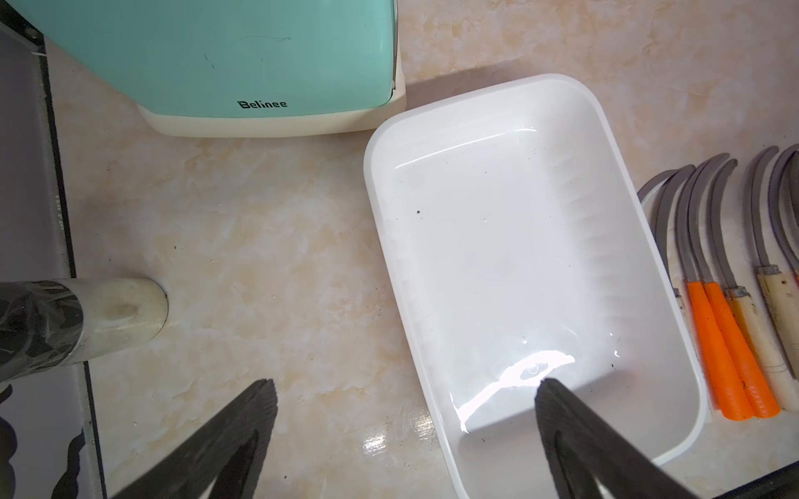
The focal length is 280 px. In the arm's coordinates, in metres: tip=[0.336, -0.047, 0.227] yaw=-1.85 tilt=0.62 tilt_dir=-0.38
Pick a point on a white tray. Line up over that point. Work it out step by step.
White tray: at (497, 237)
Where the gripper would land: (389, 318)
Gap right in the image ≈ 0.125 m
Gap up in the image ≈ 0.085 m
Image right, in the arm's axes = (cos(yaw), sin(yaw)) = (cos(-1.85), sin(-1.85)) = (-0.276, -0.961)
Image up, in the arm's axes = (-sin(yaw), cos(yaw)) = (0.961, -0.276)
Move = gap right × image right + gap up × image up = 0.125 × (-0.276, -0.961) + 0.085 × (0.961, -0.276) = (0.047, -0.144) m
Goal = tip + move = (0.336, -0.047) + (0.047, -0.144) = (0.383, -0.191) m
Length of the move = √(0.047² + (-0.144)²) = 0.151 m
Lined up before the move (within 0.02 m)? 0.151 ≥ 0.02, so no
